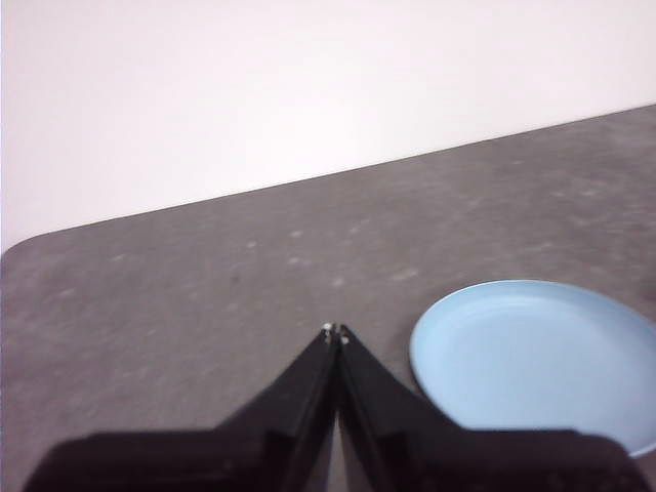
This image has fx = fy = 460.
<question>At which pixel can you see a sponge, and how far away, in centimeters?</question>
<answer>not in view</answer>
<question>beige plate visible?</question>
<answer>no</answer>
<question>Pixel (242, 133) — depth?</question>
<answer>approximately 77.2cm</answer>
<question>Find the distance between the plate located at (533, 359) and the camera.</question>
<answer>approximately 40.0cm</answer>
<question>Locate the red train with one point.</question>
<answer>red train not found</answer>
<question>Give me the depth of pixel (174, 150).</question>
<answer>approximately 75.7cm</answer>
